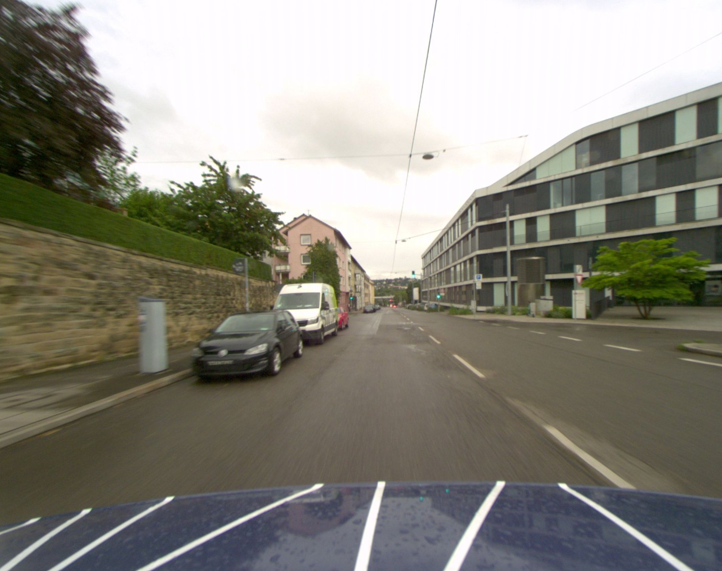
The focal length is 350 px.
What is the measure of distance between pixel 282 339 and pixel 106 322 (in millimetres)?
5024

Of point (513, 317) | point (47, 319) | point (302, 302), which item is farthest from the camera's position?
point (513, 317)

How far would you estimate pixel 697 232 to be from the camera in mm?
28042

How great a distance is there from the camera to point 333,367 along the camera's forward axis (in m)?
9.36

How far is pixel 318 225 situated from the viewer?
170 feet

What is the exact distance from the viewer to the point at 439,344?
14.5 m

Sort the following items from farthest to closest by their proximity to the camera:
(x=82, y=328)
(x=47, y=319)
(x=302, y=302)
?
(x=302, y=302), (x=82, y=328), (x=47, y=319)

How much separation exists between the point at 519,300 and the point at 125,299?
1272 inches

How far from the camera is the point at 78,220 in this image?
9828 mm

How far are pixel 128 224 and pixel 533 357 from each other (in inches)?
524

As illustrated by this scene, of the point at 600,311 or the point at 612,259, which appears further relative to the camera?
the point at 600,311

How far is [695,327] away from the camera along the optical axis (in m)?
19.3

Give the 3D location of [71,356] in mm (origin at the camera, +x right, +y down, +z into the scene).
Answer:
(-6740, 1695, 8625)

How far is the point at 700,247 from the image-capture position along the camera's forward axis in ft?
91.3

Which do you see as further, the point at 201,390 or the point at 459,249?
the point at 459,249

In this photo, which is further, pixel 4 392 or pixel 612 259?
pixel 612 259

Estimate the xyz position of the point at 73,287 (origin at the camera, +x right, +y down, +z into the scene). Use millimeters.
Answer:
(-6916, 79, 9037)

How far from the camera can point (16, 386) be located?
7.35m

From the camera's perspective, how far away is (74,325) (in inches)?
348

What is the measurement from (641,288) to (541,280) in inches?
399

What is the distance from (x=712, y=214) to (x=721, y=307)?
8.40 meters

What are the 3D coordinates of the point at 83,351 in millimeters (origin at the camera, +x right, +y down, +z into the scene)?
(-6716, 1631, 8968)

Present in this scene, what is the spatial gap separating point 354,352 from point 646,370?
816cm
